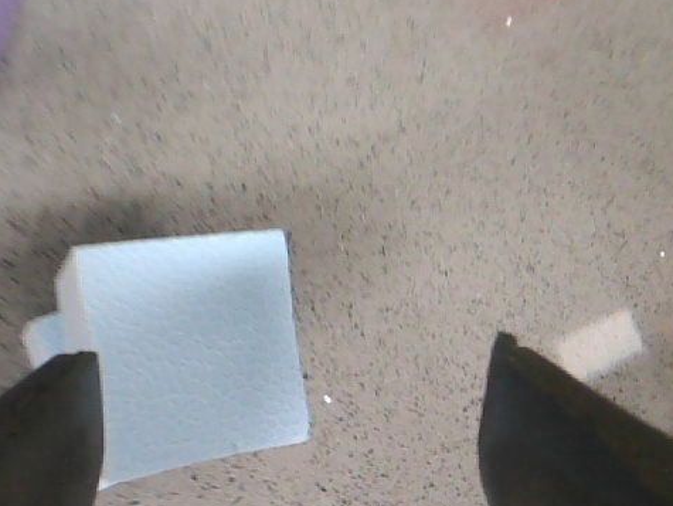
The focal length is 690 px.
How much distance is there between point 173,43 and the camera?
32.6cm

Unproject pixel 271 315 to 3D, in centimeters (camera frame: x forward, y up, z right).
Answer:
(19.4, -1.7, -1.8)

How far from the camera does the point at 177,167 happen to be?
1.041ft

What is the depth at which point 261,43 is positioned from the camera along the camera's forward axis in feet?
1.140

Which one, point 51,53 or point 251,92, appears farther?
point 251,92

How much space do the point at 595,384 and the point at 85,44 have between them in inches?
12.70

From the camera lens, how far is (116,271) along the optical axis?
177 mm

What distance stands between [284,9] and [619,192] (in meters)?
0.234

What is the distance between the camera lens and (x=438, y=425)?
35.4 cm

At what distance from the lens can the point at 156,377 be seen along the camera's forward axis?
0.178 meters

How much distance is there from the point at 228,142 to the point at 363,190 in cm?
7.5

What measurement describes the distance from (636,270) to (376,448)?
20.6 cm

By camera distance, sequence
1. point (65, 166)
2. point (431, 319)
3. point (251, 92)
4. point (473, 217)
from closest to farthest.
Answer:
1. point (65, 166)
2. point (251, 92)
3. point (431, 319)
4. point (473, 217)

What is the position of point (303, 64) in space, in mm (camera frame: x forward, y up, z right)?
(356, 97, -17)

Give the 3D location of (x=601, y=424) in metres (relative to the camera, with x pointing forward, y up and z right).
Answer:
(0.085, -0.020, 0.031)

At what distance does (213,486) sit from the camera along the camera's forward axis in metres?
0.300

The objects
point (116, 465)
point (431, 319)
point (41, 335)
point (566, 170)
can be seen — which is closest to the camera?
point (116, 465)

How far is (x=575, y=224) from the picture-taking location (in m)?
0.420

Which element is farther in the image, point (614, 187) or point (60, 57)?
point (614, 187)

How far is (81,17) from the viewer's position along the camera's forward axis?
30.8 centimetres

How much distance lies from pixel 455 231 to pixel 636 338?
5.29 inches

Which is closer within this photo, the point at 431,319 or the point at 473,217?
the point at 431,319

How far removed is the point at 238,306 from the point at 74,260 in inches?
1.77
